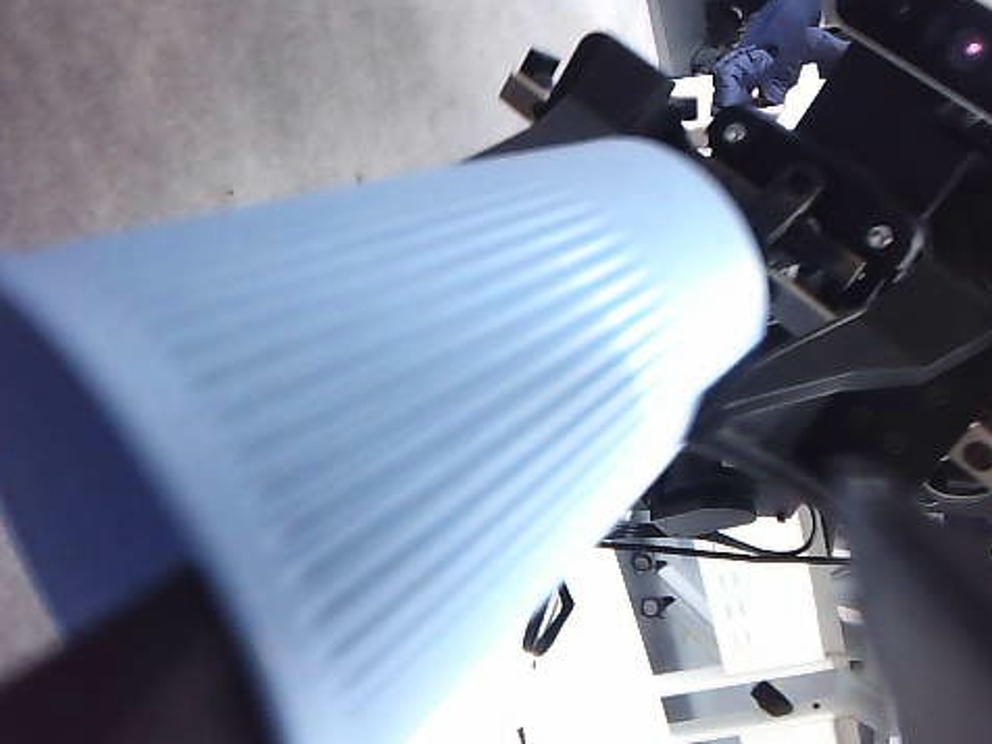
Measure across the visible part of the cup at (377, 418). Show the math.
Real span: about 6.2 cm
Edges: (333, 190), (434, 710)
Span in the image = sqrt((434 - 333)^2 + (710 - 190)^2) = 530 px
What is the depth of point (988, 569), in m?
0.09
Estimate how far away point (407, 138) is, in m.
0.45
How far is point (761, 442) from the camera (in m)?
0.20
